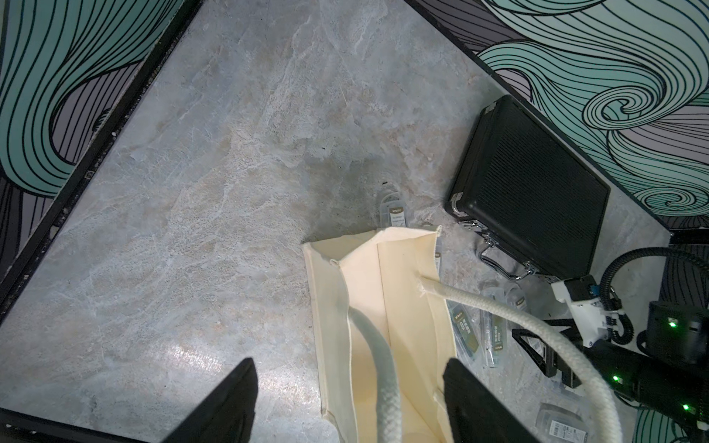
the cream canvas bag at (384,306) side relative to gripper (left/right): Right
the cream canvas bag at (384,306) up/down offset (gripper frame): Down: 189 millimeters
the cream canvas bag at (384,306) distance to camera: 383 millimeters
